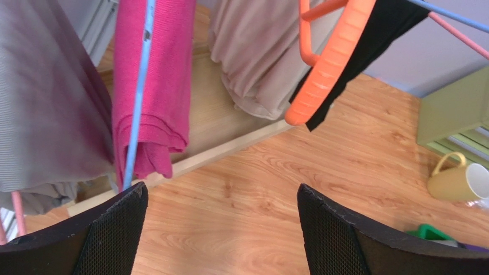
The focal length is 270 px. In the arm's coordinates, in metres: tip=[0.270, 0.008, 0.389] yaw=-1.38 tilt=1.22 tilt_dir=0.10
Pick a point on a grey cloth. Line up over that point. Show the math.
Grey cloth: at (43, 124)
Going straight down, the gripper lands at: (167, 229)
Error right in the picture ≈ -0.114 m
Error up in the picture ≈ 0.048 m
Picture right, in the arm's axes = (cos(yaw), sin(yaw)) = (cos(-1.38), sin(-1.38)) = (0.190, -0.982)
Picture up, in the arm's axes = (-sin(yaw), cos(yaw)) = (0.982, 0.190)
Move = error right * picture right + error up * picture up = -0.114 * (0.190, -0.982) + 0.048 * (0.982, 0.190) = (0.025, 0.121) m
Goal = tip + move = (0.270, 0.008) + (0.025, 0.121) = (0.295, 0.129) m
Length of the move = sqrt(0.025^2 + 0.121^2) = 0.124 m
Lined up already (within 0.02 m)? 0.124 >= 0.02, so no
